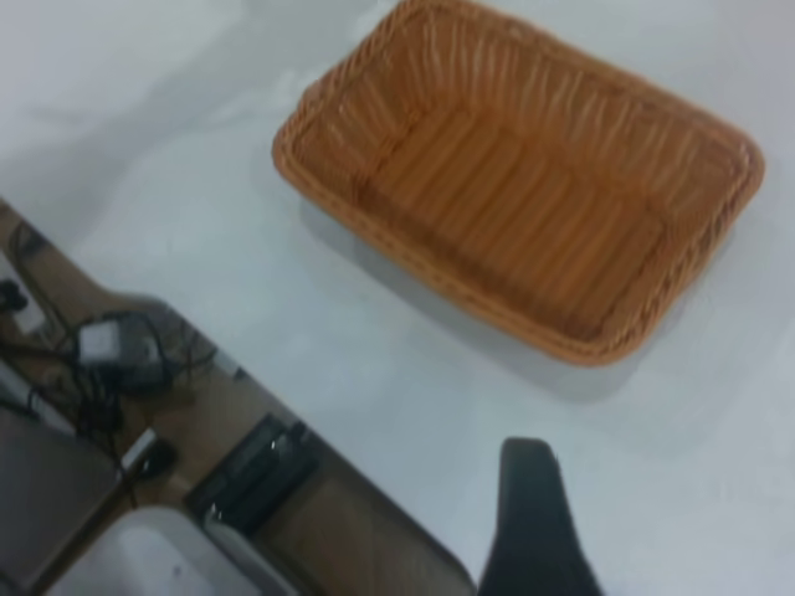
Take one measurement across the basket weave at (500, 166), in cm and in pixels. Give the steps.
True size ≈ 29.3 cm
Edges: (325, 75), (699, 270)
Apparent size = √((699 - 325)² + (270 - 75)²) = 422 px
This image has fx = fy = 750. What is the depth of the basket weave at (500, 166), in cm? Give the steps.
Distance = focal length × true size / apparent size = 750 × 29.3 / 422 = 52.1 cm
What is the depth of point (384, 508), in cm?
137.2
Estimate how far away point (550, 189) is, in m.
0.581
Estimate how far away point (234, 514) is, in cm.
137.1
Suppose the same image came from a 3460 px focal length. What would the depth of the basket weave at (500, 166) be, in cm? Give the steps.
Distance = focal length × true size / apparent size = 3460 × 29.3 / 422 = 240.2 cm
